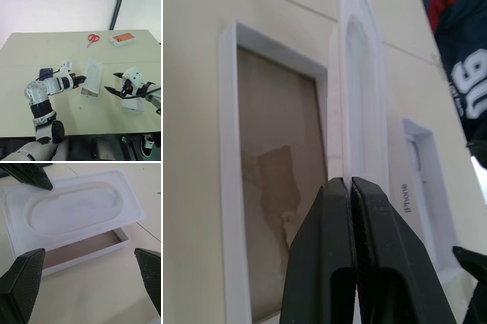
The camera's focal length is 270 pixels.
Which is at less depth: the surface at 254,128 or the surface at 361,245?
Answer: The surface at 361,245
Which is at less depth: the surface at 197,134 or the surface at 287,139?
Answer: The surface at 197,134
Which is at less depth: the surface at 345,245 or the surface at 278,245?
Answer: The surface at 345,245
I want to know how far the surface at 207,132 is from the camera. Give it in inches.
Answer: 6.0 inches
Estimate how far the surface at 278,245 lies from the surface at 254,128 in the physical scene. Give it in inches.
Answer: 3.0 inches
